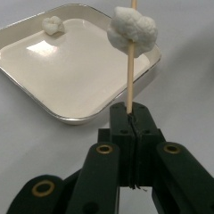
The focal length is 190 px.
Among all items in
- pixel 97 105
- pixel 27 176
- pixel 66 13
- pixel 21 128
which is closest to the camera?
pixel 27 176

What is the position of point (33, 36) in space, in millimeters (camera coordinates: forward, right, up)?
(234, -89, 86)

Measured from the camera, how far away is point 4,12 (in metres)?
0.261

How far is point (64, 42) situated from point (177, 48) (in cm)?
14.8

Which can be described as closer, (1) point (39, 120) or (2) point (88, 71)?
(1) point (39, 120)

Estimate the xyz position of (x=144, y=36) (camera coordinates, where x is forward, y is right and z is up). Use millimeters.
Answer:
(106, 20, 38)

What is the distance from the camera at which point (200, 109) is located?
7.82 inches

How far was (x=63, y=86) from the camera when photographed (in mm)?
193

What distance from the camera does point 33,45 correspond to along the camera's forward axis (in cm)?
22.3

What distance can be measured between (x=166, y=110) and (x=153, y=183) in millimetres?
125

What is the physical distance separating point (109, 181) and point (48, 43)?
21.1cm

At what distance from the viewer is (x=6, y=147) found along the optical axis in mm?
150

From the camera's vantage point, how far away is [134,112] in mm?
96

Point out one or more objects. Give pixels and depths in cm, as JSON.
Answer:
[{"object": "tray", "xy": [57, 77], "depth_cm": 19.9}]

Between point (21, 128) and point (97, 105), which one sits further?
point (97, 105)

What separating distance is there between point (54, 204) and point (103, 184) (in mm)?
14

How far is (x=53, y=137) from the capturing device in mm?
159

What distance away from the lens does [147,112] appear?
0.098 meters
